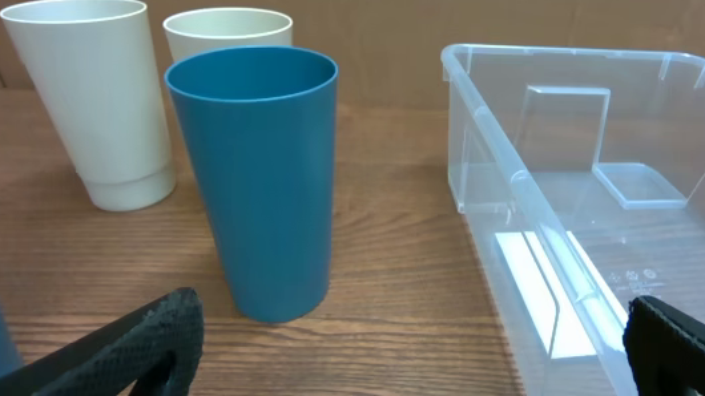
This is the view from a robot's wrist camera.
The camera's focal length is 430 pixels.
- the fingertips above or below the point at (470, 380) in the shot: above
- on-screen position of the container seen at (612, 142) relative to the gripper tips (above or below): above
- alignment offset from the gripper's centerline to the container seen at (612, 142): 8.1 inches to the right; 4.5 inches down
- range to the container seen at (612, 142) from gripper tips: 16.5 inches
